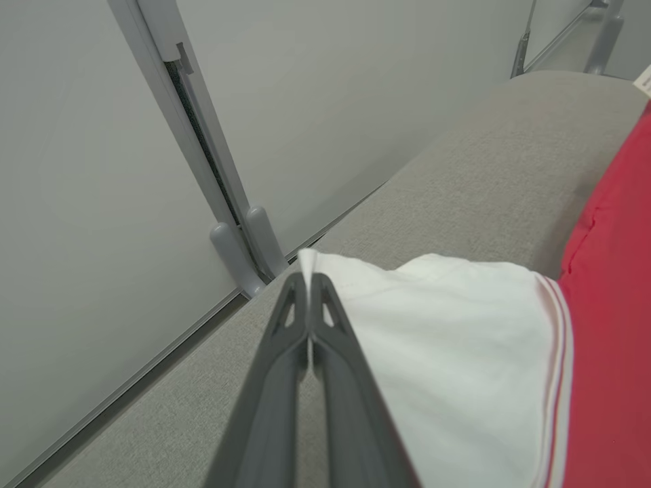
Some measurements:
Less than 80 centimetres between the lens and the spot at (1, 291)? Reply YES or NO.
YES
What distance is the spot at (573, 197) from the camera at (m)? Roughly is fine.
I'd say 0.34 metres.
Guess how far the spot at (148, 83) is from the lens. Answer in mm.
Approximately 377 millimetres.
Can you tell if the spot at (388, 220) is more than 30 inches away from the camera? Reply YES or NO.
NO
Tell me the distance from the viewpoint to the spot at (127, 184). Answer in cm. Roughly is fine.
It's about 41 centimetres away.
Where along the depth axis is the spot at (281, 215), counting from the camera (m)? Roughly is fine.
The camera is 0.63 metres from the spot at (281, 215).
